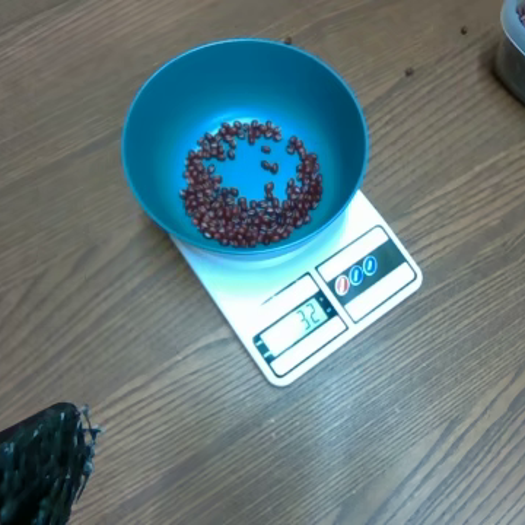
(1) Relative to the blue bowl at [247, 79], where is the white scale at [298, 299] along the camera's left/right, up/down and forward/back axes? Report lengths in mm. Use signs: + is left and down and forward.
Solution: -40, 173, 4
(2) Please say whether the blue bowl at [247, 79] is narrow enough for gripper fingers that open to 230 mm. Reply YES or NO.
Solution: YES
